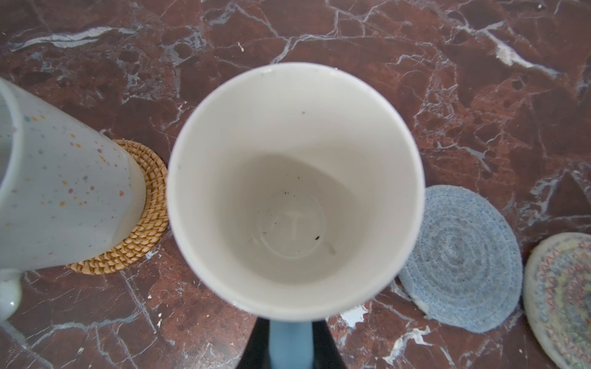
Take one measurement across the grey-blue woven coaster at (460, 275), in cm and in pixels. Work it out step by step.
Real size: about 10.2 cm
Edge pixels: (446, 323), (487, 200)
Size in the image = sqrt((487 - 446)^2 + (323 - 200)^2) = 130 px
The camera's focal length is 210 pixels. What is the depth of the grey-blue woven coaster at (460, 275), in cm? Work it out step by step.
Distance = focal length * real size / size in the image = 210 * 10.2 / 130 = 16.5 cm
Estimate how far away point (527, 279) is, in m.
0.168
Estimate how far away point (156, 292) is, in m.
0.167
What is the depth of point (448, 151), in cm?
19.6
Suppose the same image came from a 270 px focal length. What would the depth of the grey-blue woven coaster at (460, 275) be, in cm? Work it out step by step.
Distance = focal length * real size / size in the image = 270 * 10.2 / 130 = 21.2 cm
